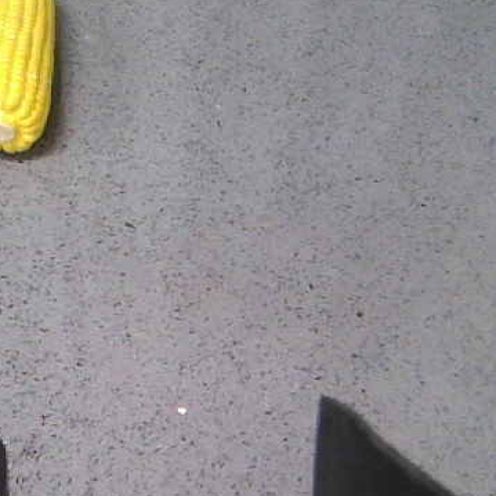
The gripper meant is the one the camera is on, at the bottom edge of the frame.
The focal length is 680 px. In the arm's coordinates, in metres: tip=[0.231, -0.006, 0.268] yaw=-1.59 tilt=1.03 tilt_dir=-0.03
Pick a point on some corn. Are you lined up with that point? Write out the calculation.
Corn: at (4, 86)
Going straight down, the gripper lands: below the picture
Offset right in the picture ≈ -0.082 m
Offset up in the picture ≈ 0.268 m
Picture right, in the arm's axes = (cos(yaw), sin(yaw)) = (cos(-1.59), sin(-1.59)) = (-0.019, -1.000)
Picture up, in the arm's axes = (-sin(yaw), cos(yaw)) = (1.000, -0.019)
Move = offset right * picture right + offset up * picture up = -0.082 * (-0.019, -1.000) + 0.268 * (1.000, -0.019) = (0.270, 0.077) m
Goal = tip + move = (0.231, -0.006) + (0.270, 0.077) = (0.501, 0.071) m
Distance to move = sqrt(0.270^2 + 0.077^2) = 0.281 m
Lined up (within 0.02 m)? 0.281 >= 0.02, so no
